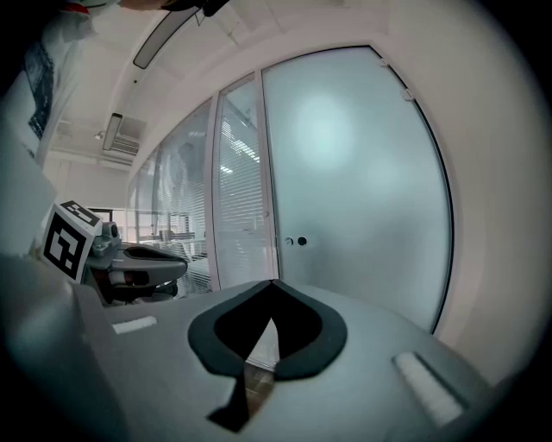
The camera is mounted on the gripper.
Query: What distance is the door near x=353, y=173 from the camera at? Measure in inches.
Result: ~18.6 inches
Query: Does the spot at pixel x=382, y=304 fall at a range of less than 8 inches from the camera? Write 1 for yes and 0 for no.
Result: 0
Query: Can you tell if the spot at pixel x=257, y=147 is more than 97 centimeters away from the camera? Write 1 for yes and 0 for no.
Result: 0
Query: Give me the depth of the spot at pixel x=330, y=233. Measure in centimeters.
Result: ~51.3 centimeters
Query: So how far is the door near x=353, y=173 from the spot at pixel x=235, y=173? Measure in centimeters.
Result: ~59.0 centimeters
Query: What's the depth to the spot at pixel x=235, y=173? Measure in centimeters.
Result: ~69.3 centimeters
